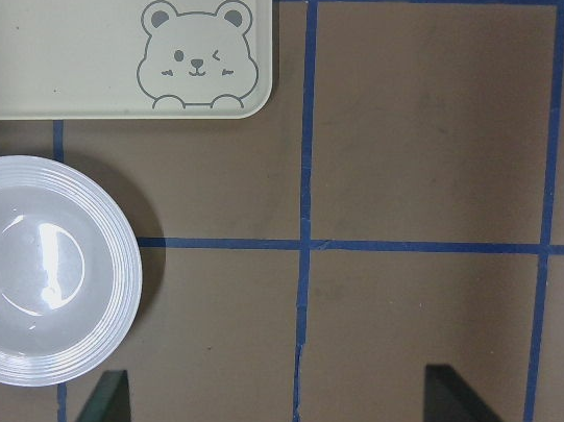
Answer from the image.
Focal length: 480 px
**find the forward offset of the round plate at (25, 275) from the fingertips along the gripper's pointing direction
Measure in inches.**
12.7 inches

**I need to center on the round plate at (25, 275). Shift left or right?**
left

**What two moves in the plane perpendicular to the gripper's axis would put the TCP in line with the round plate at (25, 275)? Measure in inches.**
left: 8.9 inches, down: 1.8 inches

